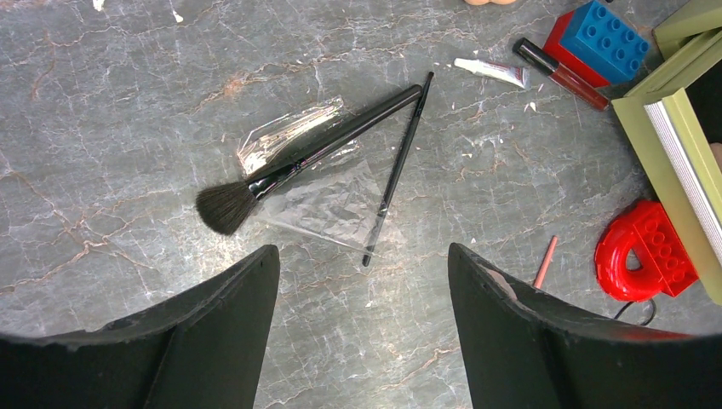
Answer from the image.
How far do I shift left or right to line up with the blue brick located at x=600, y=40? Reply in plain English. The sideways correction needed to align the end effector with the blue brick located at x=600, y=40 is 18.4 cm to the right.
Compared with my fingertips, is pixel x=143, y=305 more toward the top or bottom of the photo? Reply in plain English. Pixel x=143, y=305 is closer to the bottom edge than the fingertips.
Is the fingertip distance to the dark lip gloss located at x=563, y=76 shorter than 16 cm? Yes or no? no
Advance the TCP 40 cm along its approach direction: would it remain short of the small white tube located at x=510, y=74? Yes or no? no
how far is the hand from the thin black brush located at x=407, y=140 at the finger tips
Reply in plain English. Measured at the fingertips, my distance to the thin black brush located at x=407, y=140 is 16.6 cm.
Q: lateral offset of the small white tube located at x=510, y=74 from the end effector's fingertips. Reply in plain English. In the left-right direction, the small white tube located at x=510, y=74 is displaced from the claw by 12.3 cm to the right.
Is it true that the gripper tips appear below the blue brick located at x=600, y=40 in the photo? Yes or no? Yes.
